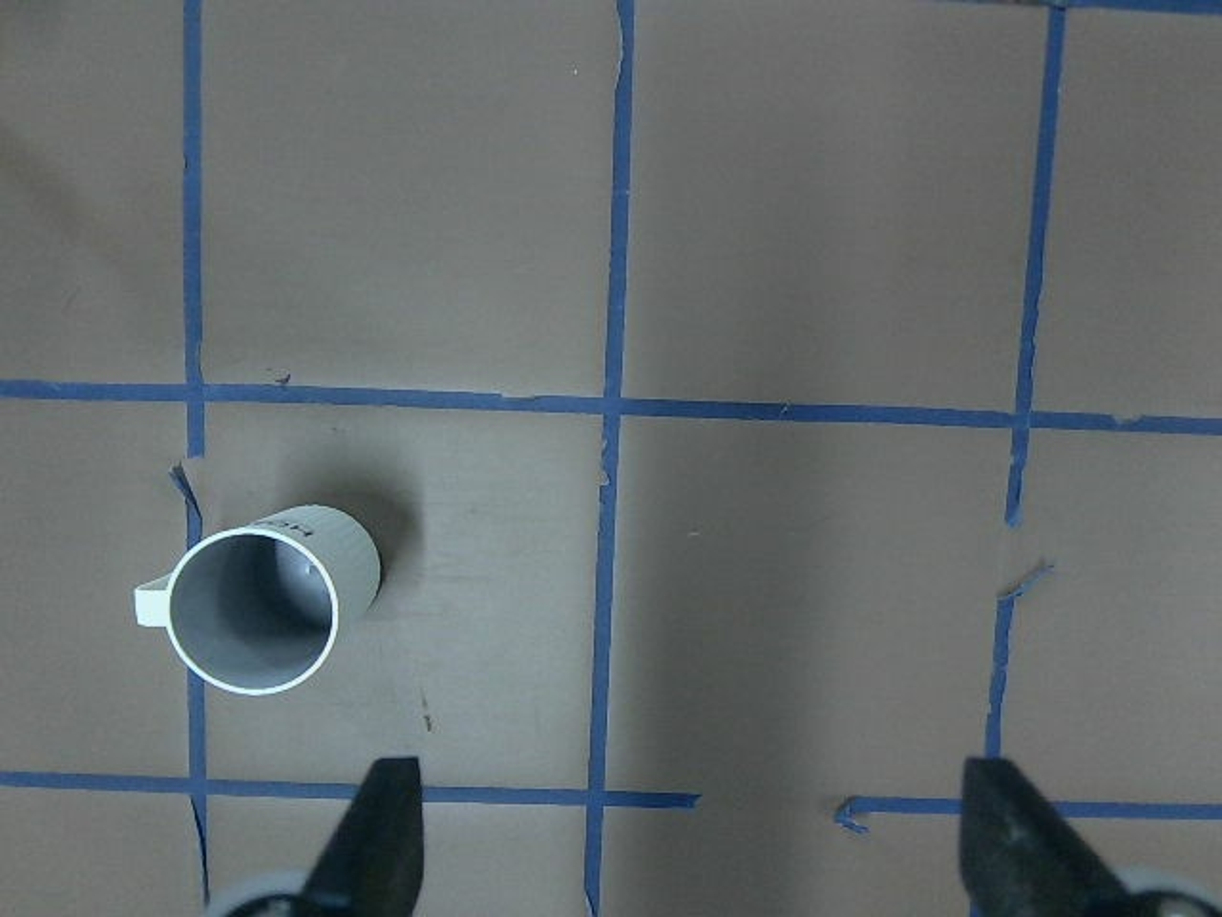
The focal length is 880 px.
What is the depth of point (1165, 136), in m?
0.503
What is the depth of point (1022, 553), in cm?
52.8
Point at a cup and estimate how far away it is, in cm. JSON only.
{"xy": [256, 602], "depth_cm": 51.4}
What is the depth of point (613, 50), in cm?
49.6
